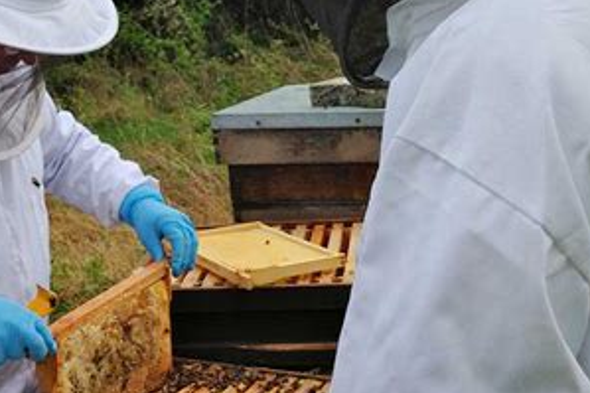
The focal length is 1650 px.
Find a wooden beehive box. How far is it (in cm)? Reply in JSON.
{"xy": [269, 311], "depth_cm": 290.1}
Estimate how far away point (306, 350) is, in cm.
290.4
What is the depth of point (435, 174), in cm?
169.0
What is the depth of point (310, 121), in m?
3.371
